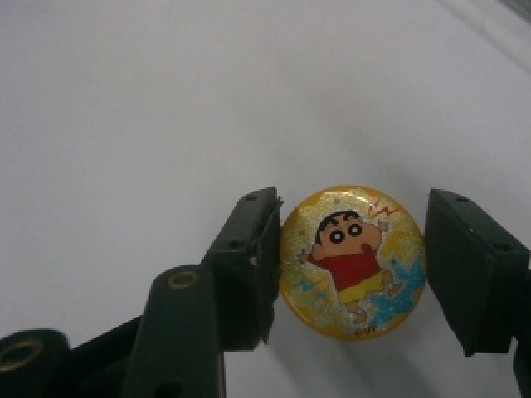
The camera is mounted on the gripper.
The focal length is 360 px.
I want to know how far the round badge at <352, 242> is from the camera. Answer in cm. 8.7 cm
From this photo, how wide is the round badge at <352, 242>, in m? 0.035 m
